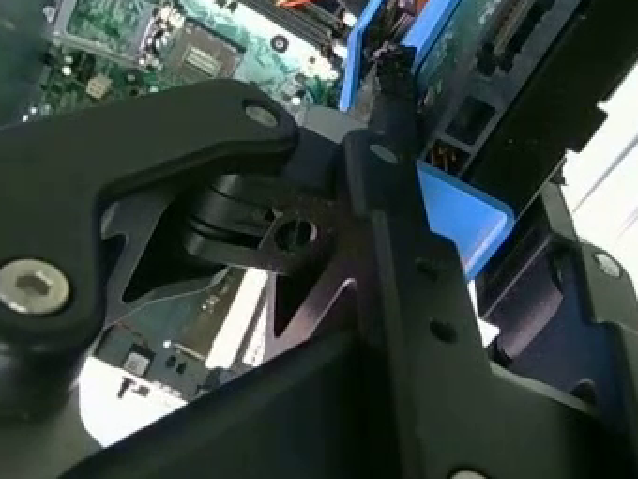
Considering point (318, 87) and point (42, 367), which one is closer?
point (42, 367)

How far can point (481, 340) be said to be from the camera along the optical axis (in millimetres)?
84

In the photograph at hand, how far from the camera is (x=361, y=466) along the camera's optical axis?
7.2 cm

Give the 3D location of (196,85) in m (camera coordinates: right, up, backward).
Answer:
(-0.017, 0.022, -0.107)

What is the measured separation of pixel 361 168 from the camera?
10.7 centimetres

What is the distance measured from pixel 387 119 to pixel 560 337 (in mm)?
48

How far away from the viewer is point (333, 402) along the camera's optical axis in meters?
0.08

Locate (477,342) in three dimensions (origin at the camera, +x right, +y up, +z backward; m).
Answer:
(0.018, -0.012, -0.083)

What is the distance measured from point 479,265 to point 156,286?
0.06 m

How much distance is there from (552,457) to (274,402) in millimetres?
31

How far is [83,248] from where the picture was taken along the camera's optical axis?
0.07 metres

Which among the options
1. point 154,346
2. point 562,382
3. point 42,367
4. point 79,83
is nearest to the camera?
point 42,367

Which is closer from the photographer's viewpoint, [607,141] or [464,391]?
[464,391]

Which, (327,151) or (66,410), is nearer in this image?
(66,410)

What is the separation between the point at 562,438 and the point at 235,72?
43.3cm

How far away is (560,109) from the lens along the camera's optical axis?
0.12 metres

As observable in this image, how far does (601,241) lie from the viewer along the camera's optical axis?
0.52 metres

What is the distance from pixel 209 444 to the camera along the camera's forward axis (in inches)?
2.66

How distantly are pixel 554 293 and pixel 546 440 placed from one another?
4.5 centimetres

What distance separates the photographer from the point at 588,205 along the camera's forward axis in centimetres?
51.0

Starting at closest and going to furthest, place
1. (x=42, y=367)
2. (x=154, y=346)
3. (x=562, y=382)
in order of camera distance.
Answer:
(x=42, y=367)
(x=562, y=382)
(x=154, y=346)

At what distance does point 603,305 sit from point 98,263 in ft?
0.24

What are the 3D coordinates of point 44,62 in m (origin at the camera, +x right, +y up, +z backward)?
(-0.182, 0.118, -0.511)
